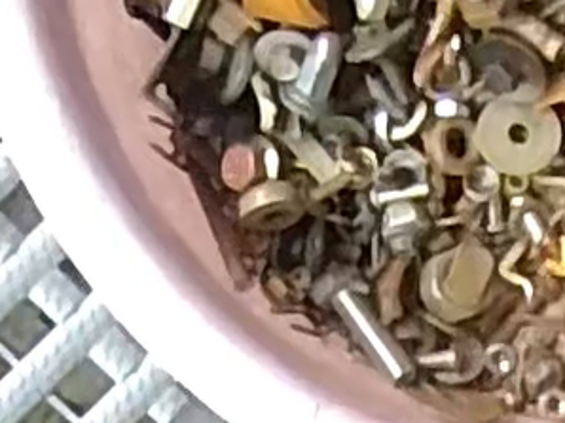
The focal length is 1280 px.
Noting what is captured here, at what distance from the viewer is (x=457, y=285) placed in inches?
14.83

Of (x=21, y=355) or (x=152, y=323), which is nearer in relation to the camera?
(x=152, y=323)

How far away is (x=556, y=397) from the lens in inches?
15.23

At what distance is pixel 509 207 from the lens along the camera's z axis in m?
0.39

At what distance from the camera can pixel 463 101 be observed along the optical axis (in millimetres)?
376

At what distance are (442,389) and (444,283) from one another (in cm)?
3.2

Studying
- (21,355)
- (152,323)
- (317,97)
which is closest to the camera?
(152,323)

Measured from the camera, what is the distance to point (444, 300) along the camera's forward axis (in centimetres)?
37.7

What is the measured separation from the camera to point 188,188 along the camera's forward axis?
39.3cm

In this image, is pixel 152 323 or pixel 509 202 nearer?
pixel 152 323

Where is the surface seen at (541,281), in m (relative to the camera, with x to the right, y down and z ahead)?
(0.079, 0.021, 0.388)

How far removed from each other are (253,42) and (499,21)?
0.234 ft

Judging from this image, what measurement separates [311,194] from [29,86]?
93 mm

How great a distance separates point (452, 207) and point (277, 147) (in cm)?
5.5

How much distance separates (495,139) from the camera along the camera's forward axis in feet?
1.24

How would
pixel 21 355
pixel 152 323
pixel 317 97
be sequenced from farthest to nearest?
pixel 21 355, pixel 317 97, pixel 152 323

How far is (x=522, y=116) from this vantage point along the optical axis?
377 millimetres

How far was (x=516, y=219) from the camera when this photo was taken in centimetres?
38.4

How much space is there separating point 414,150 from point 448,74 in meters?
0.02

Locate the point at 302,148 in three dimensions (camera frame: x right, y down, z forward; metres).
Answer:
(0.006, -0.019, 0.383)

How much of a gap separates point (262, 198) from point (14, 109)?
0.08 metres

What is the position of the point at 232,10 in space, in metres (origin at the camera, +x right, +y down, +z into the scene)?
(-0.014, -0.057, 0.368)

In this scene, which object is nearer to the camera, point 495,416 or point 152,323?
point 152,323
